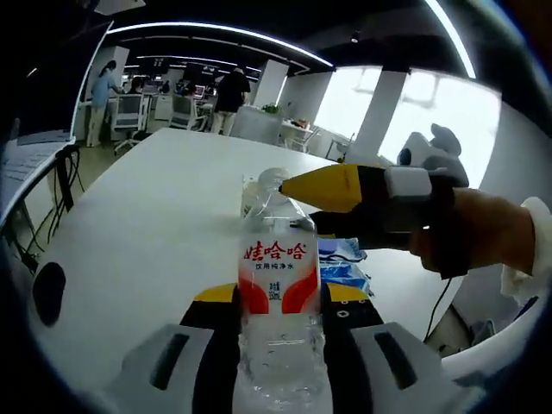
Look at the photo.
Taking depth into account, what's the distance between the point at (366, 121) and the point at (369, 239)? A rough figure will do. Tell me briefly. Best guess: 3.3 m.
Is the point at (394, 138) nearer the camera than the point at (366, 121) is? Yes or no? yes
Could you check if the point at (242, 78) is closer to the camera than 4 m? Yes or no? yes
